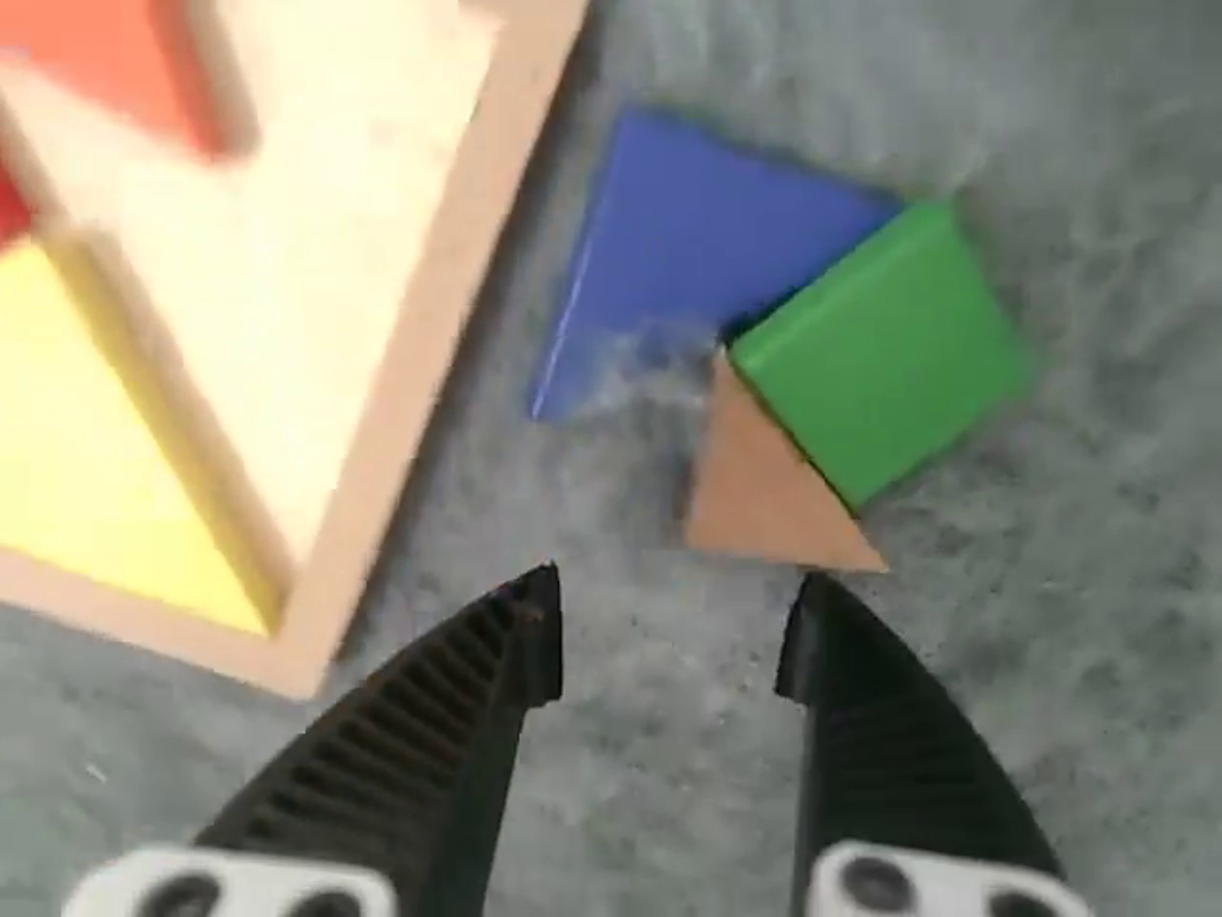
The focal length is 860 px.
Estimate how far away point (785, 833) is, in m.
0.17
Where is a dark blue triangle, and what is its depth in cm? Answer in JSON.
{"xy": [716, 237], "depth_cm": 12.6}
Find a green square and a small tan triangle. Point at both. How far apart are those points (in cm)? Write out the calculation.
Green square: at (883, 348), depth ≈ 12.8 cm
Small tan triangle: at (764, 493), depth ≈ 13.8 cm
Gap across the image ≈ 2.7 cm
Depth gap = 13.8 − 12.8 = 1.0 cm
Distance = √(gap across the image² + depth gap²) = √(2.7² + 1.0²) = 2.9 cm
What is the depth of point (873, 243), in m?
0.12
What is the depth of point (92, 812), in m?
0.16
